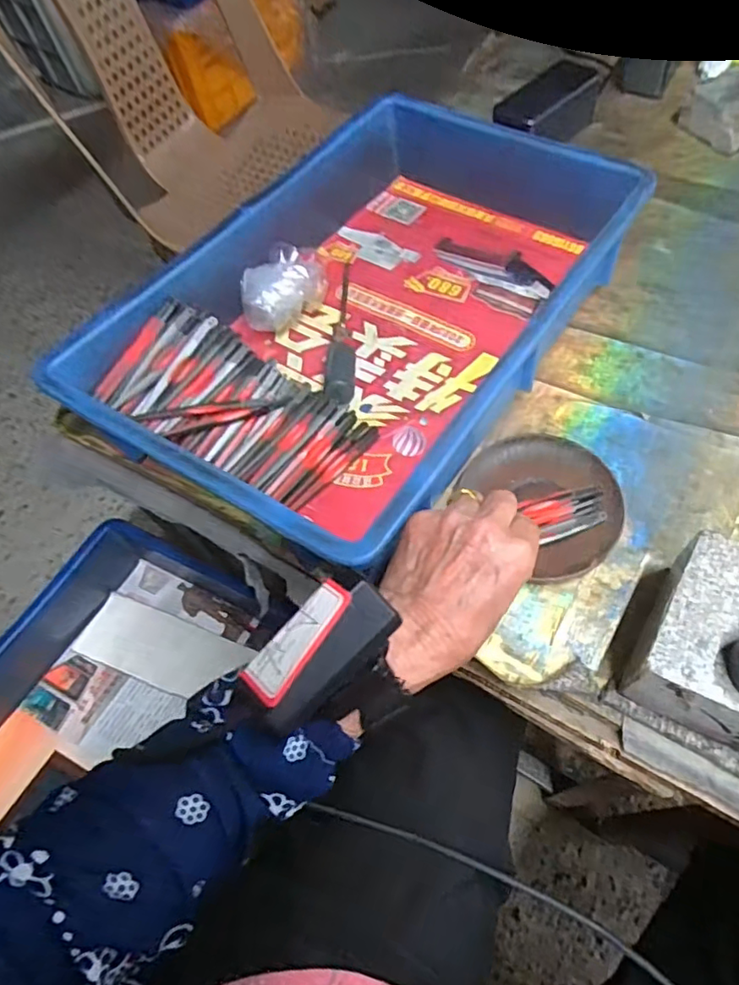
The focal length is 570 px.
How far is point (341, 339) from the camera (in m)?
0.48
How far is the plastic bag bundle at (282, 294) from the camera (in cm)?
49.0
